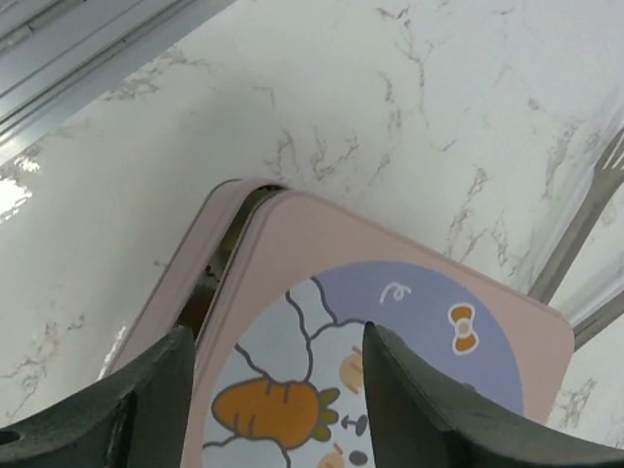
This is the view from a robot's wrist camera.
The distance from the camera to the point at (537,148) is 42.6 cm.
Straight-line distance, the point at (7,260) to the point at (464,162): 30.8 cm.
As for the point at (616,132) and the point at (173,356), the farther away is the point at (616,132).
The point at (529,54) has a depth from the camera of 41.3 cm.
